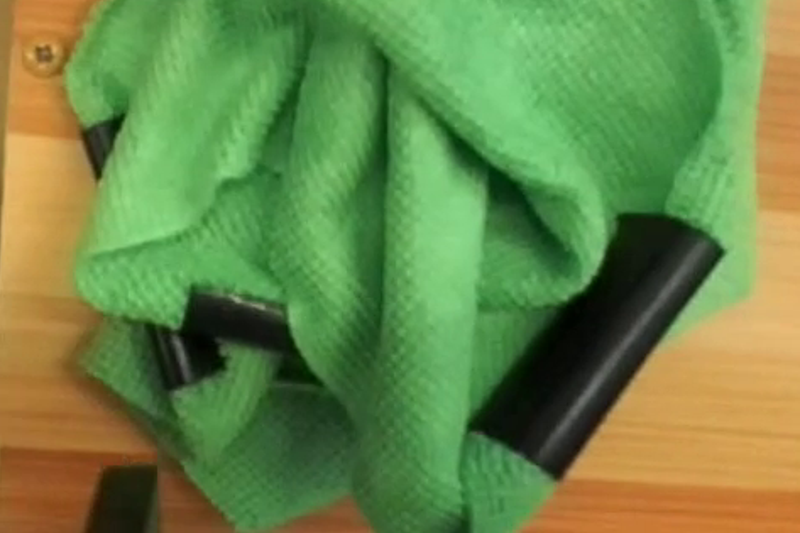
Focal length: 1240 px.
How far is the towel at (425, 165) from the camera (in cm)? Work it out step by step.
Actual size ≈ 11.8 cm
Endpoints: (92, 165), (755, 165)
Size in pixels = 755 - 92 = 663 px
Depth = focal length × actual size / size in pixels = 1240 × 11.8 / 663 = 22.1 cm
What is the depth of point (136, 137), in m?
0.21
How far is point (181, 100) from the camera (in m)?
0.21
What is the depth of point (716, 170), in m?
0.22
